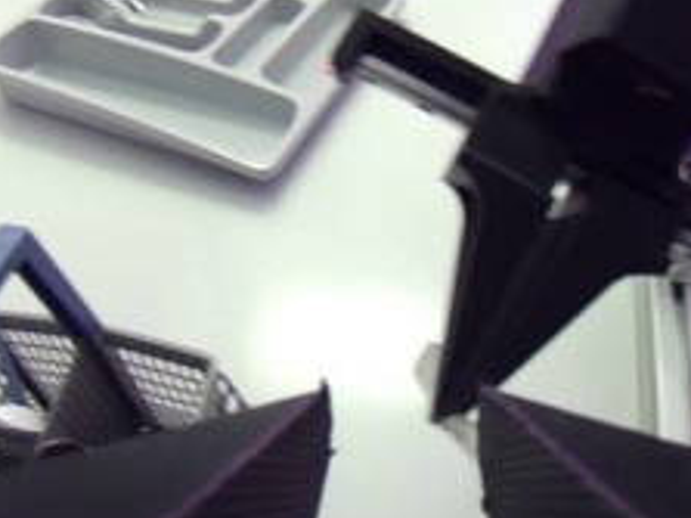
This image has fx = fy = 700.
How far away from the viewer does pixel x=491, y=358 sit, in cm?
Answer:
19.9 cm
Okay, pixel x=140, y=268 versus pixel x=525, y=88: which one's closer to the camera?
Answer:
pixel x=525, y=88
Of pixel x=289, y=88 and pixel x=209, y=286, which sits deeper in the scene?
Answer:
pixel x=289, y=88
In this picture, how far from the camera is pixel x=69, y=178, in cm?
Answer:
58.1 cm
